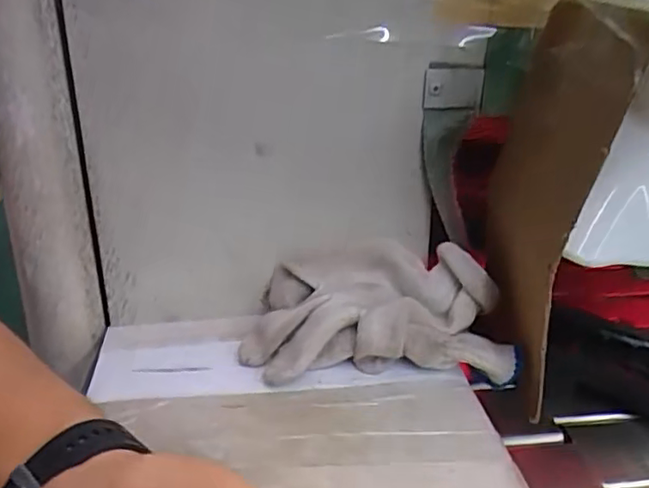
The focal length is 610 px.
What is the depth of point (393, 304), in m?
0.389
